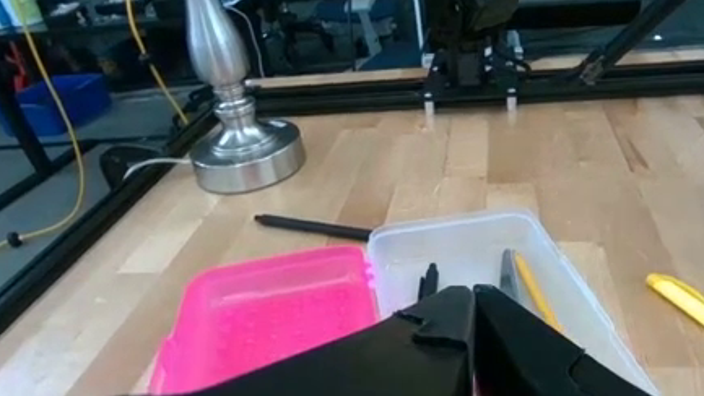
Prompt: Estimate the camera's range to the surface at (33, 33).
[A] 2.277 metres
[B] 3.887 metres
Response: A

Prompt: Estimate the camera's range to the surface at (373, 215).
[A] 0.512 metres
[B] 0.895 metres
Response: A

Prompt: Estimate the camera's range to the surface at (246, 224).
[A] 1.767 metres
[B] 0.973 metres
[C] 0.295 metres
[D] 0.536 metres
Response: D

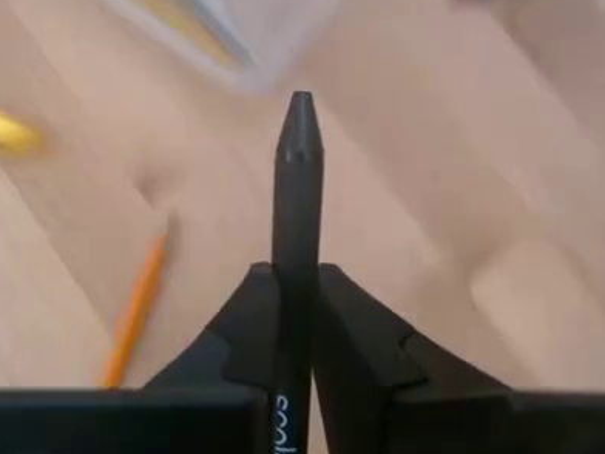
Prompt: Estimate the camera's range to the surface at (235, 329).
[A] 0.077 metres
[B] 0.109 metres
[C] 0.054 metres
Response: A

Prompt: Estimate the camera's range to the surface at (253, 238).
[A] 0.225 metres
[B] 0.116 metres
Response: A

Prompt: Estimate the camera's range to the surface at (349, 113).
[A] 0.165 metres
[B] 0.347 metres
[C] 0.239 metres
Response: C

